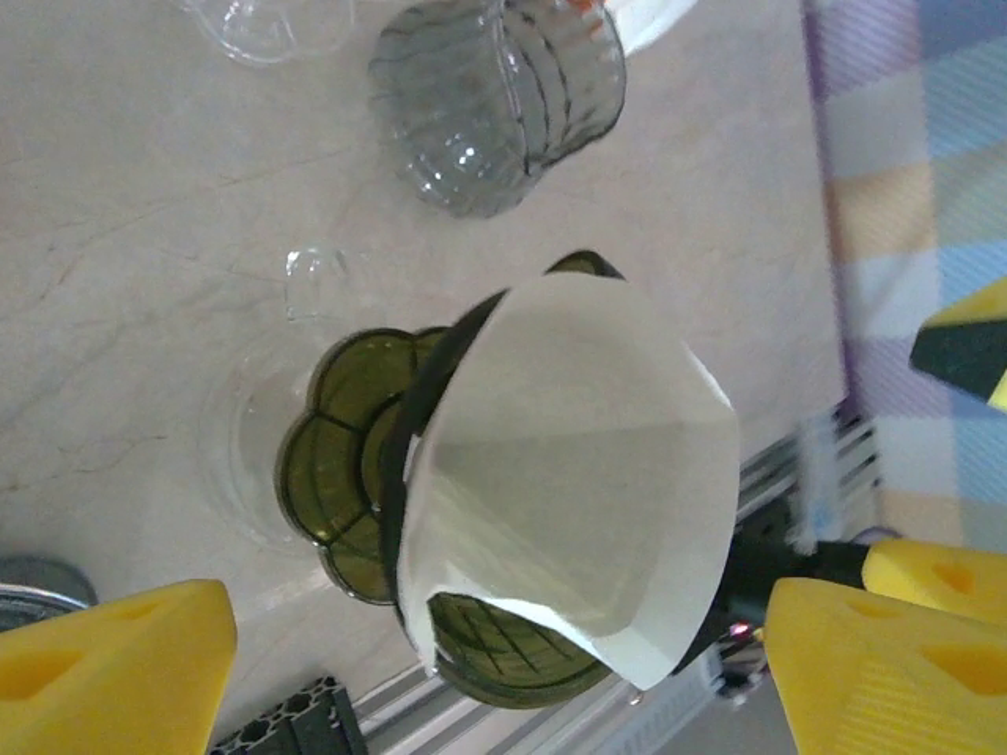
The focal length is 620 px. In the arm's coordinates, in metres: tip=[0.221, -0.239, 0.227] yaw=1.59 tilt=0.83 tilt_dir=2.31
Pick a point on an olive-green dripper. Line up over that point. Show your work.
Olive-green dripper: pixel (339, 471)
Going straight down, the gripper lands at: (391, 572)
Error right in the image ~ 0.026 m (measured in the arm's xy plane; from this camera angle, the point appears left of the landing spot)
Error up in the image ~ 0.012 m
Image right, in the arm's axes = (cos(yaw), sin(yaw)) = (cos(1.59), sin(1.59)) = (-0.019, 1.000)
Image up, in the arm's axes = (-sin(yaw), cos(yaw)) = (-1.000, -0.019)
Move = error right * image right + error up * image up = 0.026 * (-0.019, 1.000) + 0.012 * (-1.000, -0.019) = (-0.012, 0.026) m
Goal = tip + move = (0.221, -0.239) + (-0.012, 0.026) = (0.209, -0.213) m
Length of the move = sqrt((-0.012)**2 + 0.026**2) = 0.029 m
Lined up before moving (within 0.02 m)? 0.029 >= 0.02, so no
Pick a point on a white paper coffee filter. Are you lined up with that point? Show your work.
White paper coffee filter: pixel (582, 456)
Going straight down, the gripper lands at: (391, 572)
Error right in the image ~ 0.082 m
Error up in the image ~ 0.017 m
Image right, in the arm's axes = (cos(yaw), sin(yaw)) = (cos(1.59), sin(1.59)) = (-0.019, 1.000)
Image up, in the arm's axes = (-sin(yaw), cos(yaw)) = (-1.000, -0.019)
Move = error right * image right + error up * image up = 0.082 * (-0.019, 1.000) + 0.017 * (-1.000, -0.019) = (-0.019, 0.082) m
Goal = tip + move = (0.221, -0.239) + (-0.019, 0.082) = (0.202, -0.157) m
Length of the move = sqrt((-0.019)**2 + 0.082**2) = 0.084 m
Lined up (within 0.02 m)? 0.084 >= 0.02, so no
